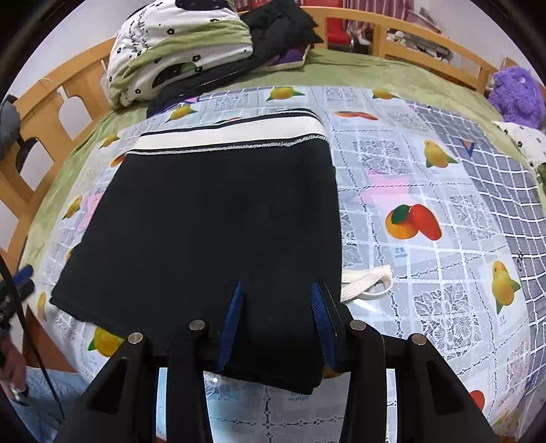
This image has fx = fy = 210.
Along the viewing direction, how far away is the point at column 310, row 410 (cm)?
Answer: Estimated at 12.4 centimetres.
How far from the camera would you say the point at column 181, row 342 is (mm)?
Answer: That's 64 millimetres.
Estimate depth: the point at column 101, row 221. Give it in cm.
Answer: Roughly 20.3 centimetres.
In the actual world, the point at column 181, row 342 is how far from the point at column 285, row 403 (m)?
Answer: ~0.126 metres
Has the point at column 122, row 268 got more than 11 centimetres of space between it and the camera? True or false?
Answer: True.
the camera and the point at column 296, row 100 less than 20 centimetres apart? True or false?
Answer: False.
